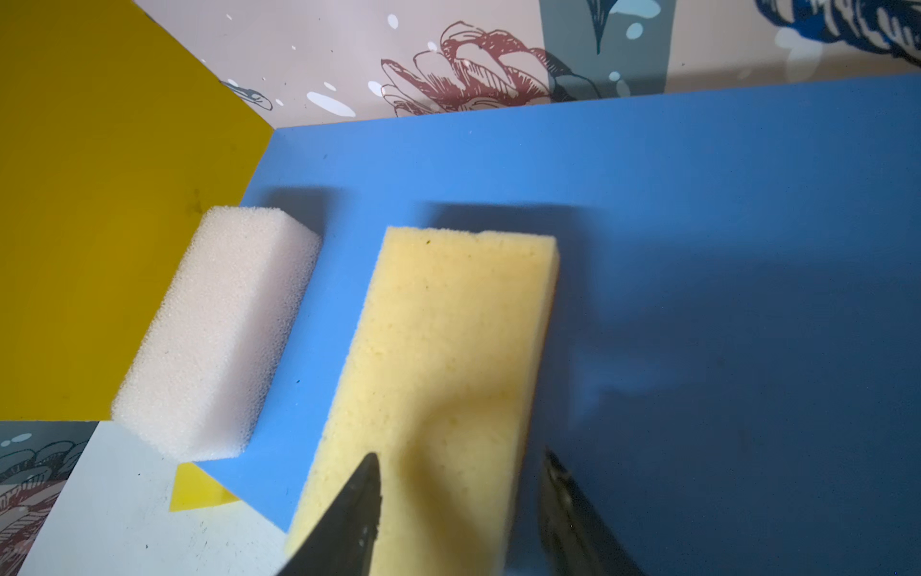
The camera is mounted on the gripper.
Operator: Suppose the image is cut down the middle and the two halves trade places. Would the cream sponge at 218,329 then sit in the left-hand half?
1: no
2: yes
Robot: 1
Operator: To make the pale yellow sponge at 438,350 bump the cream sponge at 218,329 by a sideways shove, should the shove go rightward or leftward, as the camera sees it?
1: rightward
2: leftward
Robot: 2
